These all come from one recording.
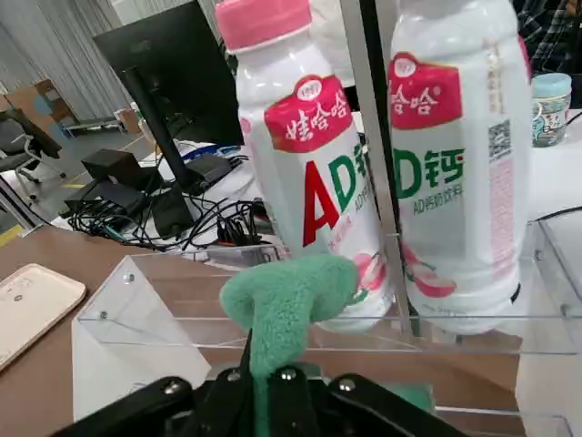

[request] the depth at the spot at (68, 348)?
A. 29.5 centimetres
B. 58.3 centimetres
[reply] B.
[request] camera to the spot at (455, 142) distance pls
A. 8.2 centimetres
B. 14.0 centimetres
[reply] B.
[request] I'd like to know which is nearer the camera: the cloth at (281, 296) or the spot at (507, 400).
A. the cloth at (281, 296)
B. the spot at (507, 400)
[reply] A.
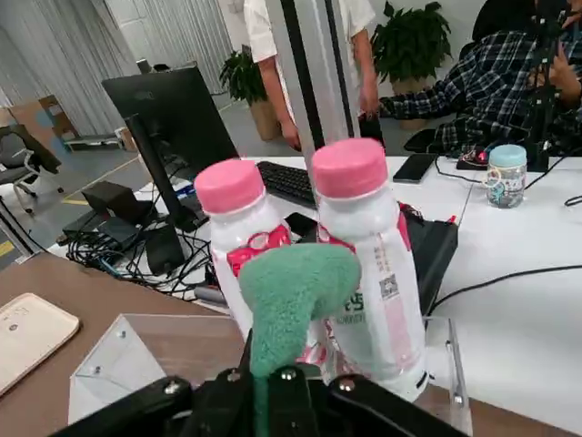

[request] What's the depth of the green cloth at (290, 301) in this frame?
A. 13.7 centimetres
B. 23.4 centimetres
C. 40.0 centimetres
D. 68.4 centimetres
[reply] A.
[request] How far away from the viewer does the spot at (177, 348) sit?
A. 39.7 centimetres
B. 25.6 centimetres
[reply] A.
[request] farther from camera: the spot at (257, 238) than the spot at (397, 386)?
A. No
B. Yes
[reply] A.
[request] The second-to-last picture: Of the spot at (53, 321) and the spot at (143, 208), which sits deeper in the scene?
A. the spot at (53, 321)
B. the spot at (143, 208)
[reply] B.
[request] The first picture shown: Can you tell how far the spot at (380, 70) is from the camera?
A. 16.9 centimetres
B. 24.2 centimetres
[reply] B.
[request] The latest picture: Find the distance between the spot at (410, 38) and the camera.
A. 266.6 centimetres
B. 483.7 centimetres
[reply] A.
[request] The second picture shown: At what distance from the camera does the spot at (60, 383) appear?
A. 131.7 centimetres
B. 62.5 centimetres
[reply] B.
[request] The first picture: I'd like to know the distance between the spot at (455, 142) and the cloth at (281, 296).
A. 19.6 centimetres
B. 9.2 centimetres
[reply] B.
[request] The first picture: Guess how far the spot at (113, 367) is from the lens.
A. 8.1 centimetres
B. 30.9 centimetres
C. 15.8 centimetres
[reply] B.
